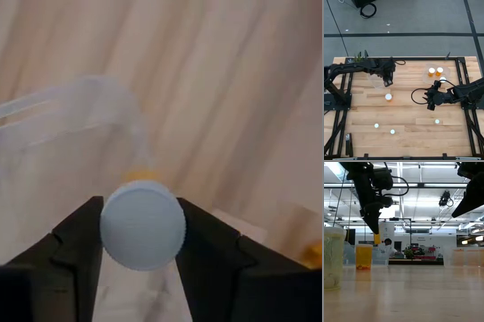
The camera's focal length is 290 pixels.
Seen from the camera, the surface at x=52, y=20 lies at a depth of 22.7cm.
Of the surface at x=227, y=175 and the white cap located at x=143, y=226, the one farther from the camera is the surface at x=227, y=175.
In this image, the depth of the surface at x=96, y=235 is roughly 8.4cm.
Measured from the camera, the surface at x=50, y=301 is 4.3cm away.
